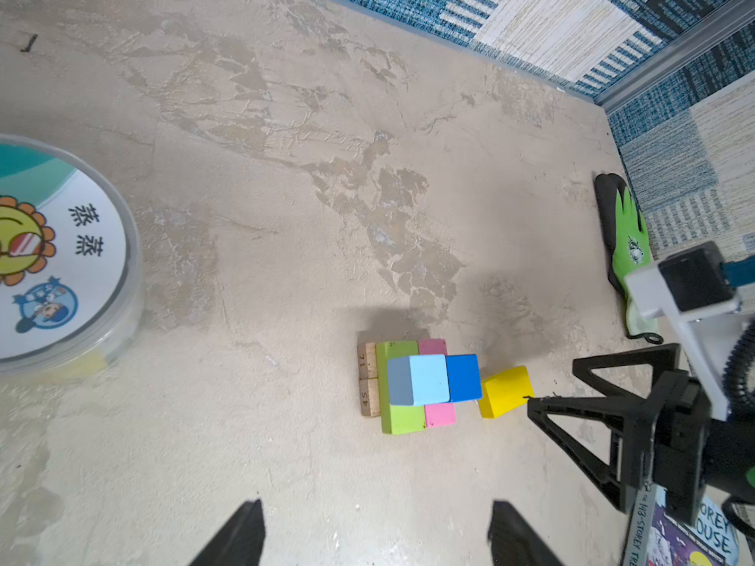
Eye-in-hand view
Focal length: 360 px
With a left-right mirroring error, which side of the gripper would the yellow block seen at (509, 387) show up on in the camera image, left or right? Answer: Left
Measured horizontally, which side edge of the photo is a shorter distance from the yellow block seen at (509, 387): left or right? Answer: Right
If the camera image were accidentally flipped horizontally once, which side of the gripper would the dark-blue cube seen at (463, 365) be on, left or right? Answer: Left
